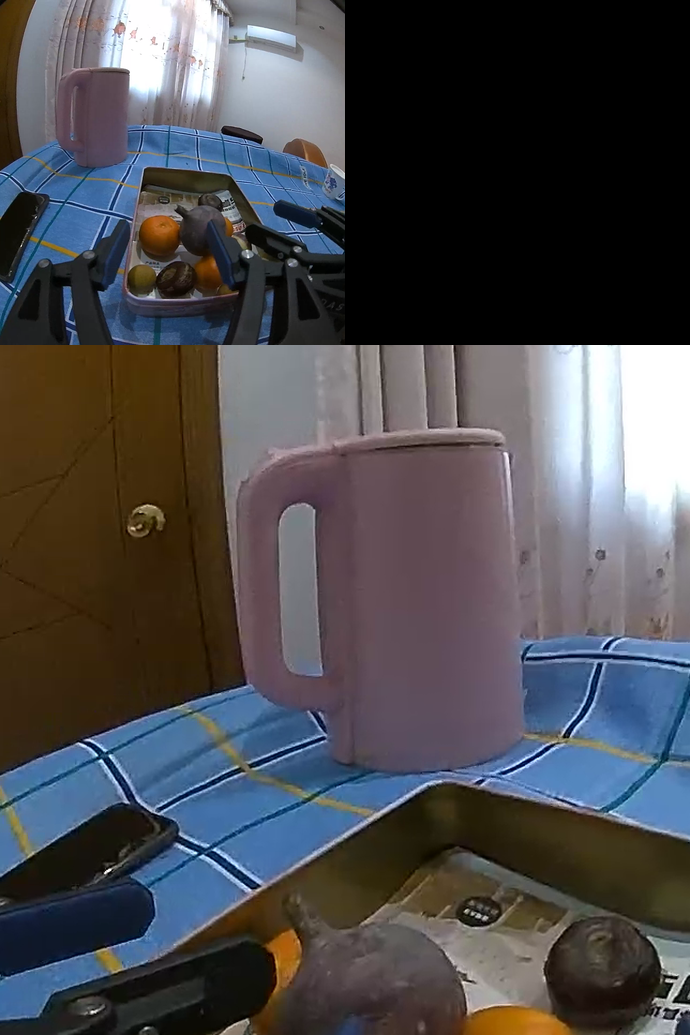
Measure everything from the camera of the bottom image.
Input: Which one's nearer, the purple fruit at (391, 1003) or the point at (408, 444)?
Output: The purple fruit at (391, 1003) is nearer.
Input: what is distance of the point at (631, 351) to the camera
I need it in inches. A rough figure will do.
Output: It's about 37 in away.
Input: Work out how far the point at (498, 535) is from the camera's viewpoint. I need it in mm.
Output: It's roughly 399 mm from the lens.
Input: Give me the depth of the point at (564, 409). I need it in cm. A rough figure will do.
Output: Somewhere near 98 cm.
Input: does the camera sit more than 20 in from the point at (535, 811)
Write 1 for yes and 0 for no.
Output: 0
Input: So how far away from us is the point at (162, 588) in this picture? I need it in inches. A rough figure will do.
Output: I'd estimate 42 in.
